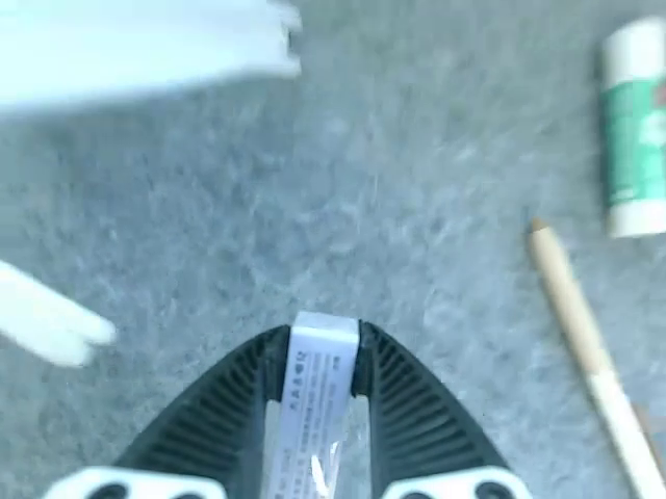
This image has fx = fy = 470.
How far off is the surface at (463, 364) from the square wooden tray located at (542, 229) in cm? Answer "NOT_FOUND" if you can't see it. NOT_FOUND
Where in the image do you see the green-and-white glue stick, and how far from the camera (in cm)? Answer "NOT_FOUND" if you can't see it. (633, 147), 19.6 cm
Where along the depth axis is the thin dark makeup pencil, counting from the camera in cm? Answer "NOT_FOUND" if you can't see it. NOT_FOUND
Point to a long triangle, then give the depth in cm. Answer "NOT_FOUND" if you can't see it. NOT_FOUND
